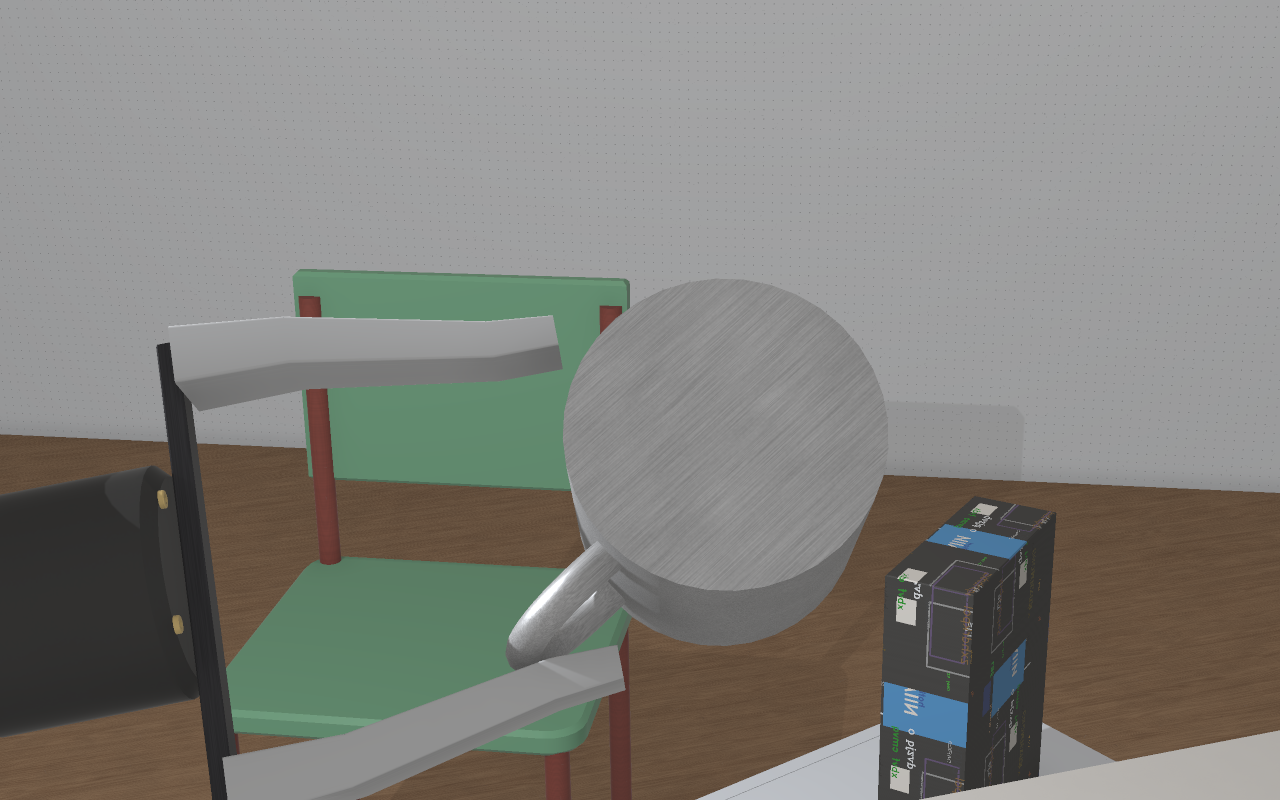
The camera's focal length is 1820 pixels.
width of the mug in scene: 3.0 inches
